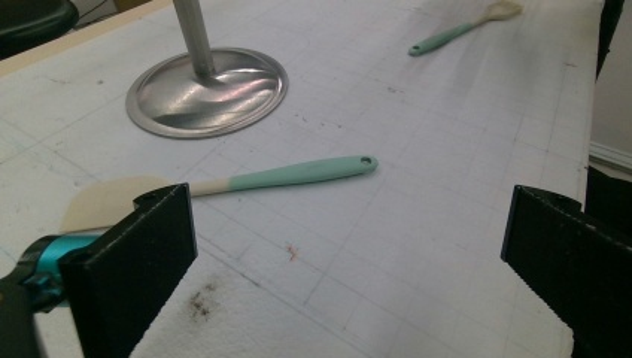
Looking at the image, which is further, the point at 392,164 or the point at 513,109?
the point at 513,109

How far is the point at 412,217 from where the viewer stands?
0.210 m

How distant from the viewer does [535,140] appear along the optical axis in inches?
10.12

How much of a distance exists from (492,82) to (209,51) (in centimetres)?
26.8

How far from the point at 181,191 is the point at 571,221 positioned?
0.320ft

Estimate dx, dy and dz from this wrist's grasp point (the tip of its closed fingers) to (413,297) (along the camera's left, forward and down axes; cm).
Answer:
(-4.3, 6.1, 5.7)

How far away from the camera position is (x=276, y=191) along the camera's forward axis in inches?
8.79

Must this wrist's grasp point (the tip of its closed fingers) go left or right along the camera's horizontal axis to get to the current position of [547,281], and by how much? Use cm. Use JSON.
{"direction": "right", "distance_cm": 4.7}

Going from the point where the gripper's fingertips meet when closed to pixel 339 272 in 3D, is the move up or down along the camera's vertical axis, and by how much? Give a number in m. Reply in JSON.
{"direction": "down", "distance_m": 0.046}

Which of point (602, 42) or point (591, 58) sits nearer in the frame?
point (591, 58)

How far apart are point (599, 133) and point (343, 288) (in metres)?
1.432

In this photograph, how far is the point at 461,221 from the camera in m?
0.207

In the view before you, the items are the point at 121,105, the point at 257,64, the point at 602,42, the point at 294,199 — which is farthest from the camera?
the point at 602,42

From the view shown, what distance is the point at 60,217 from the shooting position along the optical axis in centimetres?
20.9

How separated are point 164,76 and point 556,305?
33.4 cm

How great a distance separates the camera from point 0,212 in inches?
8.36

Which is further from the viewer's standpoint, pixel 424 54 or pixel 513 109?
pixel 424 54

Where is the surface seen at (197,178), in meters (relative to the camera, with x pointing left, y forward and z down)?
(0.085, 0.232, 0.000)

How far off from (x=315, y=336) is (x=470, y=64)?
0.307m

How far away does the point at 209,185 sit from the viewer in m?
0.224

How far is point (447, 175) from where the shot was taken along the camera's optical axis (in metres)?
0.234

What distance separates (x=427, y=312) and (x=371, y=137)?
13.7 cm

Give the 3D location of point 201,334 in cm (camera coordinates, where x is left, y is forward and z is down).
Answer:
(5.8, 16.2, 7.9)

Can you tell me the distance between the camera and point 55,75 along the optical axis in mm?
323

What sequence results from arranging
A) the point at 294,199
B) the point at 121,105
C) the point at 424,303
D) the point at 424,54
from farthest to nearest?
the point at 424,54 → the point at 121,105 → the point at 294,199 → the point at 424,303

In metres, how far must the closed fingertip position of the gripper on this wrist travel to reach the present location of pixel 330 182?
0.115

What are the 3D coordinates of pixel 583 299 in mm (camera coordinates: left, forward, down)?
(-57, 68, 26)
